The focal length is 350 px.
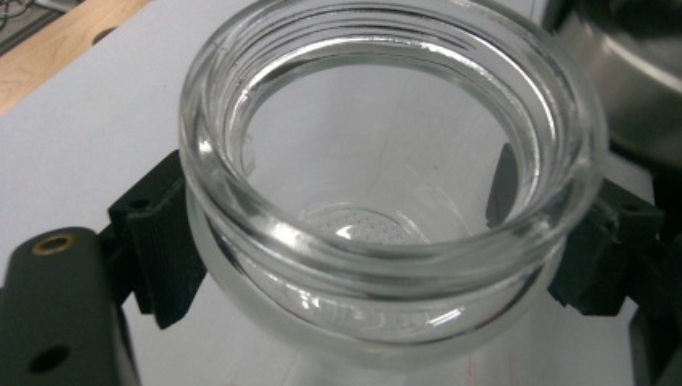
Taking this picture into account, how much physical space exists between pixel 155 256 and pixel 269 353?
14.3 centimetres

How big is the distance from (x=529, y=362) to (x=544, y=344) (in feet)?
0.048

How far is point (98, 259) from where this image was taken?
64mm

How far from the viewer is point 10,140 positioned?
0.883 feet

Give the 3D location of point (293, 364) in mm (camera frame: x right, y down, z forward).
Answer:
(-26, 94, 191)

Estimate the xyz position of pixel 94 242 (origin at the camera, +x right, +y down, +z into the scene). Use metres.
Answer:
(-0.048, 0.009, 0.067)

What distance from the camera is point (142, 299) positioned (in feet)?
0.252

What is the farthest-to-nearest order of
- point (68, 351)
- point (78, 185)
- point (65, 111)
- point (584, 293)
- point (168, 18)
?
point (168, 18), point (65, 111), point (78, 185), point (584, 293), point (68, 351)

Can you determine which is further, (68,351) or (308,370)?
(308,370)

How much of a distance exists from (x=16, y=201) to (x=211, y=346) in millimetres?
178

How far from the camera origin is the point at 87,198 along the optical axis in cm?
24.4

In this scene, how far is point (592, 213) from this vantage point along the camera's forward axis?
7.4 cm

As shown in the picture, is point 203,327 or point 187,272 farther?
point 203,327

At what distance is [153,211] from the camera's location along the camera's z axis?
2.83 inches

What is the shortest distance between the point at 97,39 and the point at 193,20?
10.6 cm

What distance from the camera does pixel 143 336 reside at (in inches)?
7.75

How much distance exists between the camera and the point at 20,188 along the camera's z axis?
247 millimetres
